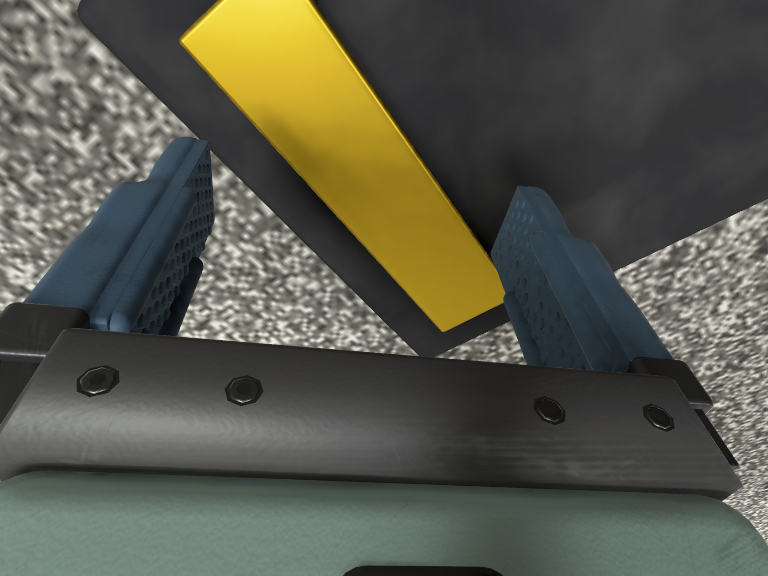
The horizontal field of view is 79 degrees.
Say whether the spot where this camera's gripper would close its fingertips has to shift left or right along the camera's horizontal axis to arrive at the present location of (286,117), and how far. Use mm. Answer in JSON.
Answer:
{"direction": "left", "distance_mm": 35}

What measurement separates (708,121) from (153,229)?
0.784 feet

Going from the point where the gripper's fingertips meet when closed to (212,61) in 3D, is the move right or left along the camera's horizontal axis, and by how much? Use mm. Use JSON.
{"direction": "left", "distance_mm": 60}

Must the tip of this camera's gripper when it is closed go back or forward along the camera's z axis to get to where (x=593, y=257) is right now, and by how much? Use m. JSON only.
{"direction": "back", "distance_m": 0.030}

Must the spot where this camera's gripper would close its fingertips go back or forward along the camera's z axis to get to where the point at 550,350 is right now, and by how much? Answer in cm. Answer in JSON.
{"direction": "back", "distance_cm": 3.3}

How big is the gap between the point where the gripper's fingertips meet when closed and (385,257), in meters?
0.094

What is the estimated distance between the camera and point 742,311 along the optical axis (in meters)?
0.430

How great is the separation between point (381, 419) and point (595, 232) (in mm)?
228

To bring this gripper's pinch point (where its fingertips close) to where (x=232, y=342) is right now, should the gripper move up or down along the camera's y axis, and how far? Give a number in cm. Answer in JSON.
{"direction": "down", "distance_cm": 3.6}

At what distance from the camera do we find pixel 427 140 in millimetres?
213

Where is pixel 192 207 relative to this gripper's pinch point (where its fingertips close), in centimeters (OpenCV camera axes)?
(-4.1, 0.8, -3.8)

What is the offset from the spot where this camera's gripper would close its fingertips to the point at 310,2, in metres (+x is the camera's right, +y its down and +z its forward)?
(-0.020, -0.075, 0.016)

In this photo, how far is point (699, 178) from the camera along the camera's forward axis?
0.233 meters

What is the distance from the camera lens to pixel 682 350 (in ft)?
1.519

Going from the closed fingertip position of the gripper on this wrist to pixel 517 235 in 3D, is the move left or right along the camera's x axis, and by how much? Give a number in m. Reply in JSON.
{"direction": "right", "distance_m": 0.048}

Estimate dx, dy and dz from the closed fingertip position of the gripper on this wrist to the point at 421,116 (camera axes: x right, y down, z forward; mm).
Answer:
(23, -48, 55)

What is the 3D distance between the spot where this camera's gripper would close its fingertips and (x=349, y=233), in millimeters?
94

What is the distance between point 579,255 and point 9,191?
368 millimetres

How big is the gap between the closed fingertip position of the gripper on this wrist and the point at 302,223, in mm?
95

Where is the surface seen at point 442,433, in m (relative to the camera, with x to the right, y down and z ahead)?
(0.008, 0.019, 0.061)
